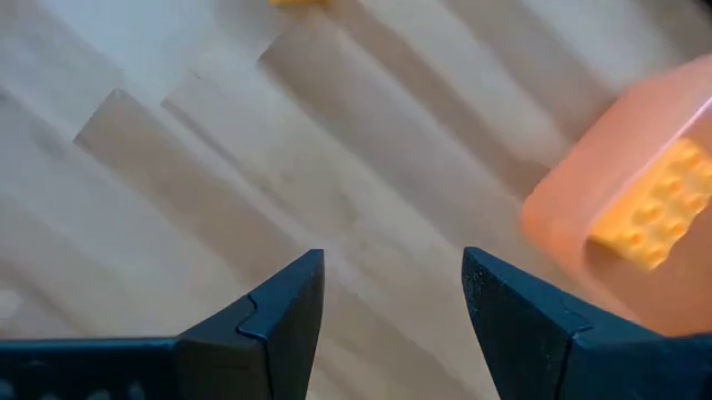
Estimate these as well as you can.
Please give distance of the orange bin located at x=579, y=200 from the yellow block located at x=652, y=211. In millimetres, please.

63

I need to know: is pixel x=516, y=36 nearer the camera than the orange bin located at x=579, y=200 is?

no

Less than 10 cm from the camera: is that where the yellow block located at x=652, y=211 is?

no

